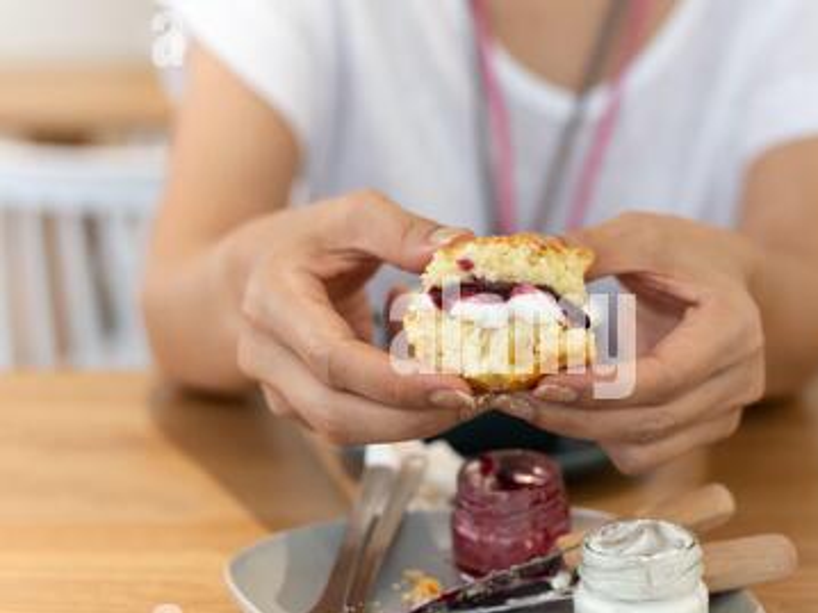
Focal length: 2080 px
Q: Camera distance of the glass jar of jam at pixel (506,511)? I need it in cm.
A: 80.6cm
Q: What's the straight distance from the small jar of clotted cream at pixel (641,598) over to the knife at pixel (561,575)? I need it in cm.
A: 5.8cm
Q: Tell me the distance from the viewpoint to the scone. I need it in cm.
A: 77.2cm
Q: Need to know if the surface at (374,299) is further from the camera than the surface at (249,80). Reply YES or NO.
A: NO
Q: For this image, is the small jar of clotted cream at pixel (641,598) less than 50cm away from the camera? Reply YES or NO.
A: NO
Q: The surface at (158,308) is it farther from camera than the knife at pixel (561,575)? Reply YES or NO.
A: YES
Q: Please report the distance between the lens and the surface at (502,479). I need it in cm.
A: 82.3cm
